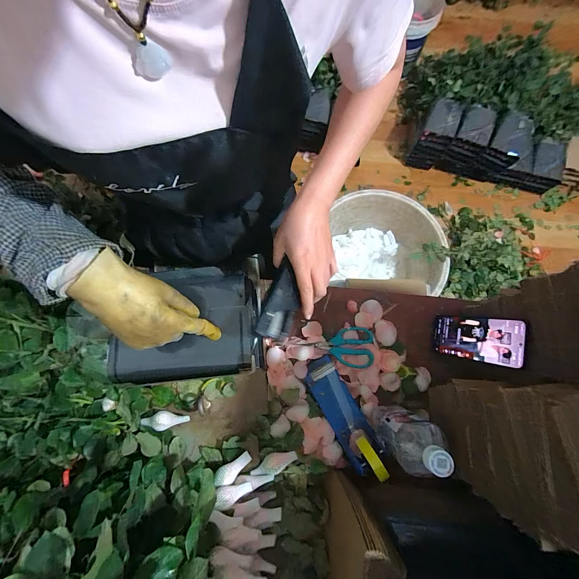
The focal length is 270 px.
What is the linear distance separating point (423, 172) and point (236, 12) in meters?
1.736

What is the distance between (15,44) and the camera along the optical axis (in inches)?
6.09

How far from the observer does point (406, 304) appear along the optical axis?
0.586 metres

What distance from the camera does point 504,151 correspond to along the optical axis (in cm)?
129.5

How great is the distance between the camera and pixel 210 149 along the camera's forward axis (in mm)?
230

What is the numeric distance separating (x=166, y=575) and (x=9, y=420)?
41.7 centimetres

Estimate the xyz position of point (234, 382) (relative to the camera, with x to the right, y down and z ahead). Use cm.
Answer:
(-10.5, 17.9, 52.0)

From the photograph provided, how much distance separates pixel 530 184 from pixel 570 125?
344mm

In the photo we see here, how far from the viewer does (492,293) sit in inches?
53.75

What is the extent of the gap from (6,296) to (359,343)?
638mm

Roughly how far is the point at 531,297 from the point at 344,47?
409 mm

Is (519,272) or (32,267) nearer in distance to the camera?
(32,267)

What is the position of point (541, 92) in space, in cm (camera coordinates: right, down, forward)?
(124.0, -97.1, 133.7)

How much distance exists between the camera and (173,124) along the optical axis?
0.209m

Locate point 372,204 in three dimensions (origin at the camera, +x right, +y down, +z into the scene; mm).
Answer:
(365, -375, 1198)

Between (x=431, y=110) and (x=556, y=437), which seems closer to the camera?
(x=556, y=437)

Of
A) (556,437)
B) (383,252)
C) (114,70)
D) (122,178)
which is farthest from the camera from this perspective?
(383,252)

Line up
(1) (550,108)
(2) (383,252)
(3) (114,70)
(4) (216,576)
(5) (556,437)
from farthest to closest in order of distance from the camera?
(1) (550,108) > (2) (383,252) > (4) (216,576) > (5) (556,437) > (3) (114,70)

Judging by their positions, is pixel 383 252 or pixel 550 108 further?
pixel 550 108

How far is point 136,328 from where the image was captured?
325mm

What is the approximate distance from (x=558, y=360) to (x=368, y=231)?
3.509 feet

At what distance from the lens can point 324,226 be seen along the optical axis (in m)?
0.394

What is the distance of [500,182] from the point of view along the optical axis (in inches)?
58.55
